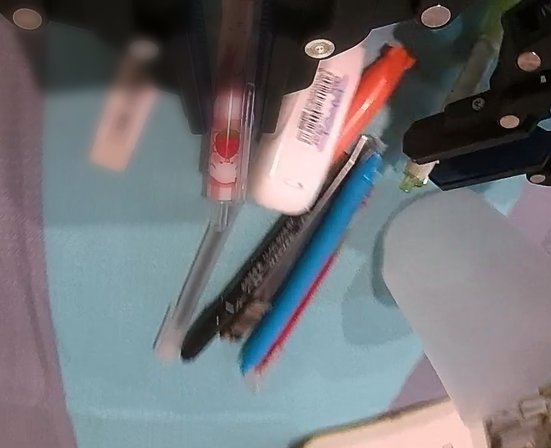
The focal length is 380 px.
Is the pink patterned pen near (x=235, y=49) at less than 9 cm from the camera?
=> No
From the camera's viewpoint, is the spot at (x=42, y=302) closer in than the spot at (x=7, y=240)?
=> No
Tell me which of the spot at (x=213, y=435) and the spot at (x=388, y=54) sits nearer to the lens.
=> The spot at (x=388, y=54)
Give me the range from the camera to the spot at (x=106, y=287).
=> 17.2 cm
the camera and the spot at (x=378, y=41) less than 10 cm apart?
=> No
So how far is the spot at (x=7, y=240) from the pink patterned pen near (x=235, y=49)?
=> 13.3 cm
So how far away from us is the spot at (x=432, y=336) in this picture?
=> 14.5 cm
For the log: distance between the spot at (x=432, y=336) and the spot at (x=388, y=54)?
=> 11.4 cm
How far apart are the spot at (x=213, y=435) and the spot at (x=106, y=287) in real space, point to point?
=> 16.7 cm
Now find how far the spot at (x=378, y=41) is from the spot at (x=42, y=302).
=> 20.0 cm
